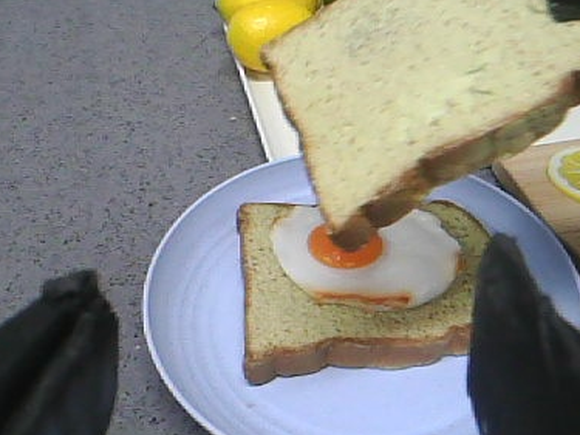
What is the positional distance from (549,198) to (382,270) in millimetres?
135

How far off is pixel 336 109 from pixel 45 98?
1.213ft

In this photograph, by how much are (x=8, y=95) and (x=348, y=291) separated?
0.355 meters

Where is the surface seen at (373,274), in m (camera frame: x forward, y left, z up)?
(0.391, -0.043, -0.029)

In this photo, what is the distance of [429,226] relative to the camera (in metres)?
0.419

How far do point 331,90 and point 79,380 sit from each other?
21.8 centimetres

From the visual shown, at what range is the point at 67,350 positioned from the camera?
0.307ft

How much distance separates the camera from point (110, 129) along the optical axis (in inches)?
21.99

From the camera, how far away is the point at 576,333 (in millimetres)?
89

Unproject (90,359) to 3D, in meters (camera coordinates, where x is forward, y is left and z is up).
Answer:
(0.100, 0.025, -0.018)

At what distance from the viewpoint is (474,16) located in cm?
28.7

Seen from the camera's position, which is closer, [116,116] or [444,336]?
[444,336]

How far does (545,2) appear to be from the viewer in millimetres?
276

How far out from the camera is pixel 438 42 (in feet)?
0.945

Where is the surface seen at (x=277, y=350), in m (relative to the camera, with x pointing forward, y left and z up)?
(0.370, 0.006, -0.063)

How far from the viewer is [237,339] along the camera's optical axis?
0.398 m

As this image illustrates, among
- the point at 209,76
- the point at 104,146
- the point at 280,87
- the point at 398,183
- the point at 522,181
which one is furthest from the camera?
the point at 209,76

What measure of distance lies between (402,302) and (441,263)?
33 millimetres

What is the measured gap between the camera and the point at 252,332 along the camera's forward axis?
0.377m

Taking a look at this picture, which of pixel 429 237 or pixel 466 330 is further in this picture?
pixel 429 237

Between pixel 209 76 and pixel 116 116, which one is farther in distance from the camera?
pixel 209 76

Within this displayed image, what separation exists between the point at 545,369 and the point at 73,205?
43.9 centimetres

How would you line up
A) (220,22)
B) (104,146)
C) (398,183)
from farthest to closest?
(220,22), (104,146), (398,183)
